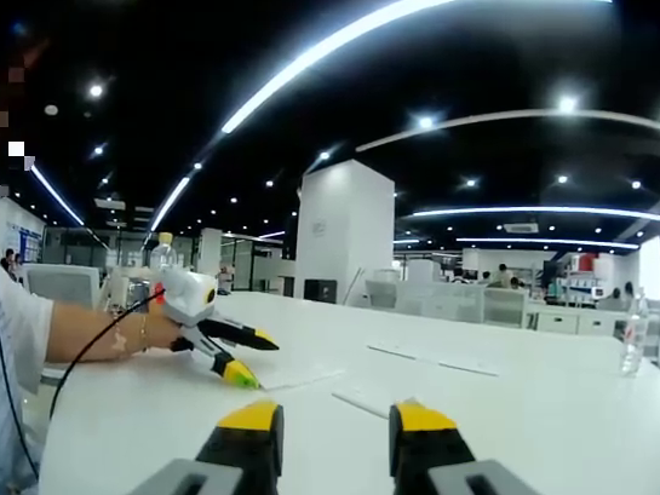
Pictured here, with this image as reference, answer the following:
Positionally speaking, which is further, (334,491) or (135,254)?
(135,254)

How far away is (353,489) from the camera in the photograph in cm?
11.7

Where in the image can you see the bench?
(597, 421)

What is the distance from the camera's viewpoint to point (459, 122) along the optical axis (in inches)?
89.19

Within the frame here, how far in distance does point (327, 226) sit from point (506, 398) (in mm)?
3291

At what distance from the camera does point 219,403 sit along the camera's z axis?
22.6 cm

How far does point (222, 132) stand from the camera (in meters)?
2.65

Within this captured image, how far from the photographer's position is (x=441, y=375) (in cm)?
35.3

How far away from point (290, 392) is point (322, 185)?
356.4 centimetres

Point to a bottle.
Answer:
(635,331)

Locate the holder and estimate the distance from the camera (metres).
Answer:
(309, 380), 0.325 metres

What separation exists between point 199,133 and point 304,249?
89.88 inches

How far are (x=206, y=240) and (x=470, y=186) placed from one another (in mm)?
5672

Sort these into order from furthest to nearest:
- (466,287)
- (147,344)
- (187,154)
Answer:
(187,154) > (466,287) > (147,344)

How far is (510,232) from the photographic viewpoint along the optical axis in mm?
4933

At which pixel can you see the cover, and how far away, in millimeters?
(366, 399), 272 millimeters

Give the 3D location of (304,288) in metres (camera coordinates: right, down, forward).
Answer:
(-0.331, 0.533, 3.282)

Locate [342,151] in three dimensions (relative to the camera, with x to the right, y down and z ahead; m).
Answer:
(0.170, -1.398, 3.540)

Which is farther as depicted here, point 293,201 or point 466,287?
point 293,201

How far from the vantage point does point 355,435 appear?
193 millimetres

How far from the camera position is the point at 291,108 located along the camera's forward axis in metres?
2.67
